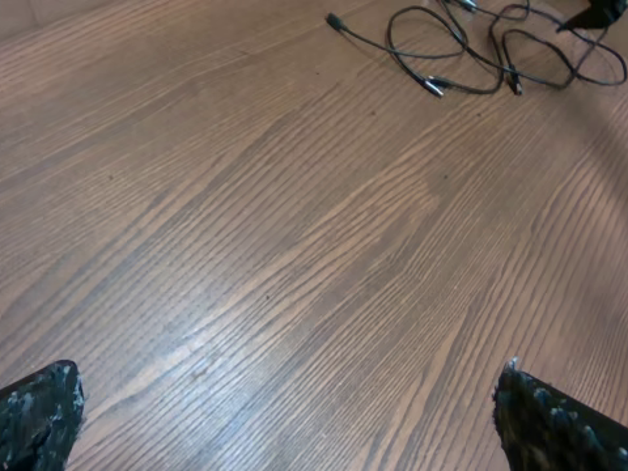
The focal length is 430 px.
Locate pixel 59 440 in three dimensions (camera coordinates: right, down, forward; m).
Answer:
(-0.052, 0.042, 0.083)

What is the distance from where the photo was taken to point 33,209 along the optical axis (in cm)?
35.6

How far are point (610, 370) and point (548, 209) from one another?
0.187 metres

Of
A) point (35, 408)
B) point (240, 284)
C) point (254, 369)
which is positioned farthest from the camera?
point (240, 284)

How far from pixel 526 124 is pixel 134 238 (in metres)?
0.522

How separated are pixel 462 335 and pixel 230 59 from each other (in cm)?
40.2

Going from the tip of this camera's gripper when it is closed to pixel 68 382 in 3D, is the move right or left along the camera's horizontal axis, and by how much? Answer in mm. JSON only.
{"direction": "left", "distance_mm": 47}

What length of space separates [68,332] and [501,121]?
0.561 m

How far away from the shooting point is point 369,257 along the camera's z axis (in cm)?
42.1

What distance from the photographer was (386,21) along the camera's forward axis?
0.628 metres

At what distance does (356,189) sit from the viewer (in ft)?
1.504

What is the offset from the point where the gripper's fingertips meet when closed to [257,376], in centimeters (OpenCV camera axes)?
(-4.1, 7.9, 24.3)

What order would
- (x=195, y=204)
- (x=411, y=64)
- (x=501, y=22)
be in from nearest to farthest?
(x=195, y=204) < (x=411, y=64) < (x=501, y=22)

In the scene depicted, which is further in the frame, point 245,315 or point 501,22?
point 501,22

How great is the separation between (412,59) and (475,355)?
407 mm

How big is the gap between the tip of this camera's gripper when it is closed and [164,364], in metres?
0.264

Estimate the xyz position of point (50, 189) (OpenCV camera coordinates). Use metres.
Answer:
(-0.237, -0.042, 0.369)

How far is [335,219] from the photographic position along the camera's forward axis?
0.433 m

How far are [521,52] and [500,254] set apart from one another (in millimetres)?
392

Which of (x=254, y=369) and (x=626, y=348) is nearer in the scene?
(x=254, y=369)

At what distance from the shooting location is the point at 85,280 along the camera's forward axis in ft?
1.113

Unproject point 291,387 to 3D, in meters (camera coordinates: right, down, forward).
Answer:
(-0.019, 0.122, 0.341)

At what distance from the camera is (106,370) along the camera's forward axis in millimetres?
311

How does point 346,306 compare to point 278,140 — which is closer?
point 346,306

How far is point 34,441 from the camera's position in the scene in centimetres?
7.7

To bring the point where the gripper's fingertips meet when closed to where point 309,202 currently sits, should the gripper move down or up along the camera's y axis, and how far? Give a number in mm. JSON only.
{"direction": "up", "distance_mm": 68}

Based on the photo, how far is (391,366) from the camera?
1.220 feet
